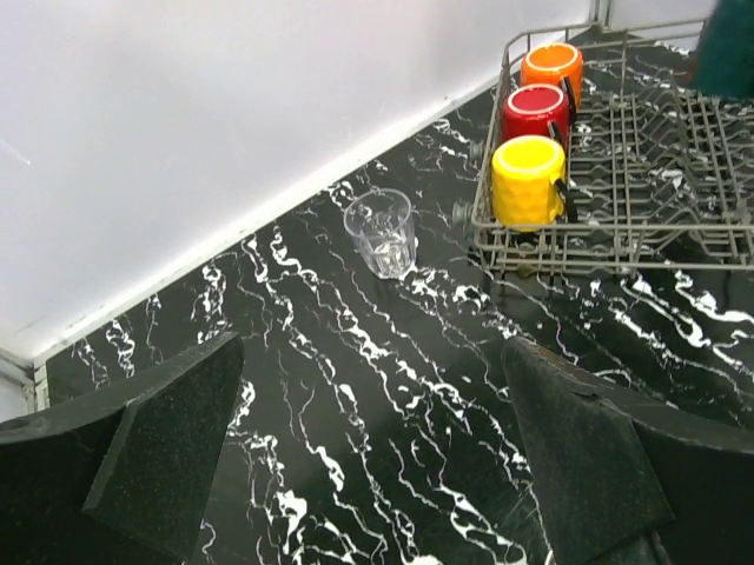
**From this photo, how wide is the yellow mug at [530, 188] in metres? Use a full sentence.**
A gripper closing on the yellow mug at [530, 188] needs an opening of about 0.080 m.

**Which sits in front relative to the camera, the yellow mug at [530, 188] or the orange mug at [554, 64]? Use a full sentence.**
Of the yellow mug at [530, 188] and the orange mug at [554, 64], the camera is closer to the yellow mug.

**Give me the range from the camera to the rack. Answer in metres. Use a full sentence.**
From where the picture was taken, the rack is about 0.612 m away.

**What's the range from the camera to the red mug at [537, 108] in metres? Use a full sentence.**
From the lens, the red mug at [537, 108] is about 0.584 m away.

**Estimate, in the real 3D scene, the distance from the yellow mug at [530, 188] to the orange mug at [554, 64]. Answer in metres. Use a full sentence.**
The distance separating the yellow mug at [530, 188] and the orange mug at [554, 64] is roughly 0.245 m.

